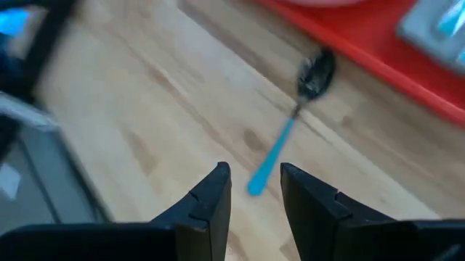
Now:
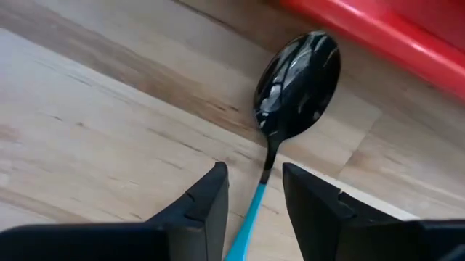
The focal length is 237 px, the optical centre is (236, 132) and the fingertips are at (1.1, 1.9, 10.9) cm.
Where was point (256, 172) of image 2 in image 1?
[289, 115]
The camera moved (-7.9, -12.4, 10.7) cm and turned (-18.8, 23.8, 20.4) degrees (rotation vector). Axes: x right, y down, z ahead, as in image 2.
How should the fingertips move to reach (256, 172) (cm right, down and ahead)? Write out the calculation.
Match in image 1: (289, 115)
Lens distortion: small
Without the rotation = (289, 115) rotated by (18.8, -23.8, -20.4) degrees = (165, 31)
Disparity in y = 31 − 172 = -141 px
Pixels from centre = 31 − 132 = -101 px
Depth = (focal length × move down − pixels from centre × move ahead) ÷ disparity = (237 × (-12.4) − (-101) × 10.7) ÷ (-141) = (-2938.8 − (-1080.7)) ÷ (-141) = -1858.1 ÷ (-141) = 13.2 cm
Right of the camera = (x − centre x) × depth ÷ focal length = (256 − 236) × 13.2 ÷ 237 = 1.1 cm
Down from the camera = (y − centre y) × depth ÷ focal length = (172 − 132) × 13.2 ÷ 237 = 2.2 cm
From the fingertips = (right, down, depth) − fingertips = (1.1, 2.2, 13.2) − (1.1, 1.9, 10.9) = (0.0, 0.3, 2.3) cm
Between the fingers? no
